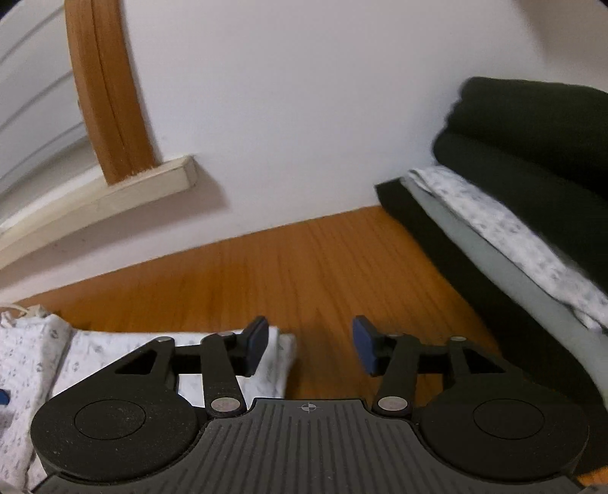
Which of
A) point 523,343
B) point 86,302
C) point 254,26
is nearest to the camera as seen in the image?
point 523,343

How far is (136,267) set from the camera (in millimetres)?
334

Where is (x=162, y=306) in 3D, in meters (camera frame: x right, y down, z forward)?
(-0.152, 0.047, 0.263)

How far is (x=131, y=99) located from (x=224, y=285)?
0.722 ft

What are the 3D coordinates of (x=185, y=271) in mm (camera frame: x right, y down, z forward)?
(-143, 13, 304)

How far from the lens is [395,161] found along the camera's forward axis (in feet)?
0.997

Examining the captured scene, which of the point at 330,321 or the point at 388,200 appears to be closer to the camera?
the point at 330,321

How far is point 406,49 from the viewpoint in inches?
8.91

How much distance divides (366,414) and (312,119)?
0.292m

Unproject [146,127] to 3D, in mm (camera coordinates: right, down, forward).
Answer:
(-174, -142, 242)

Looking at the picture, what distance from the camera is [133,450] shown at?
36 mm

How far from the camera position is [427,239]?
0.259 m

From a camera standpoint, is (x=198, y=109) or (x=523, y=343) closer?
(x=523, y=343)

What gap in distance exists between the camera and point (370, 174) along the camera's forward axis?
31.5 centimetres

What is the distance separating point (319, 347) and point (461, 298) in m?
0.121

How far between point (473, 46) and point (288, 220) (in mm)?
313

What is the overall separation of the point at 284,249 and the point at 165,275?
145mm

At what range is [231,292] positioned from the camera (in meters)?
0.262

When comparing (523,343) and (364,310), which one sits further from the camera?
(364,310)

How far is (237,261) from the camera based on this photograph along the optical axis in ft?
0.989

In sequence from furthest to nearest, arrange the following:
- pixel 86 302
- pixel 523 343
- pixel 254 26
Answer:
1. pixel 86 302
2. pixel 254 26
3. pixel 523 343

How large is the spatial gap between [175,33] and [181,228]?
0.234m

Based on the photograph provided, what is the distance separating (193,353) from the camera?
0.087 metres
